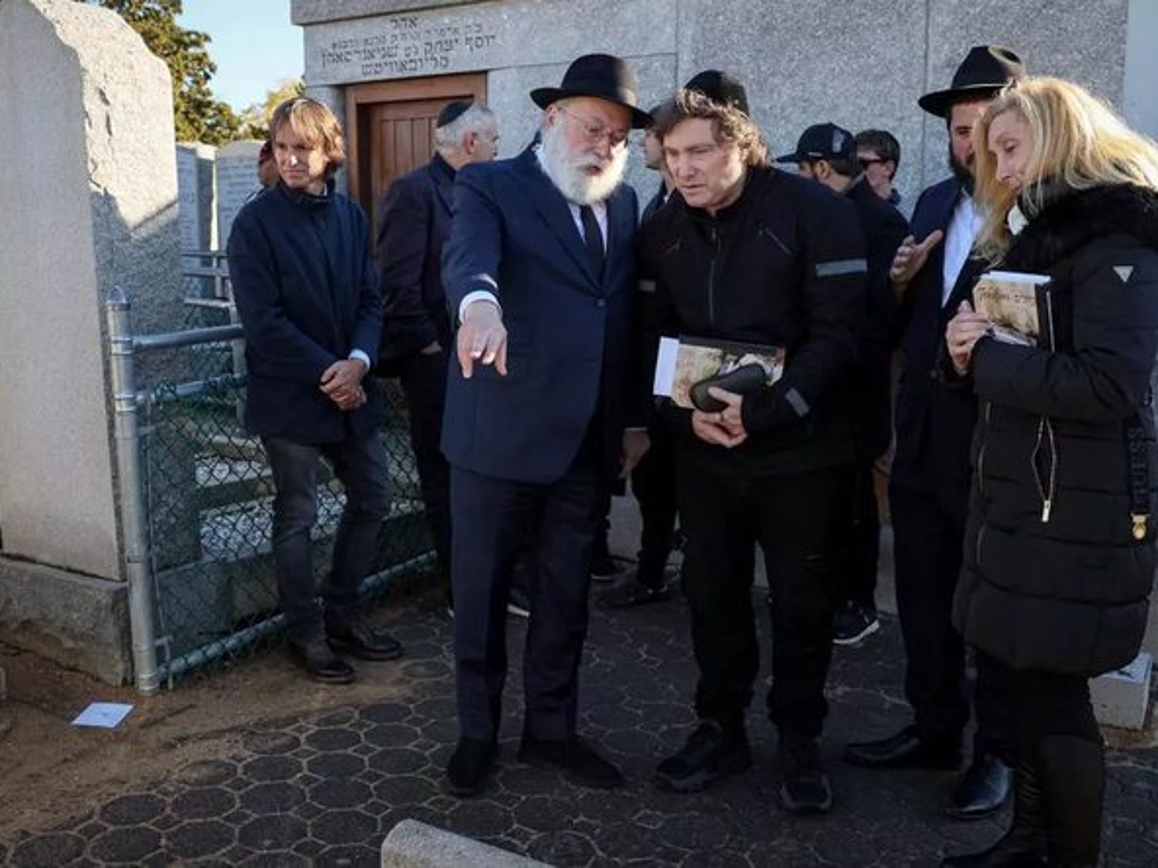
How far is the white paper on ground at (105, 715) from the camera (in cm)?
414.5
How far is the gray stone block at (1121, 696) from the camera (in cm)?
389.6
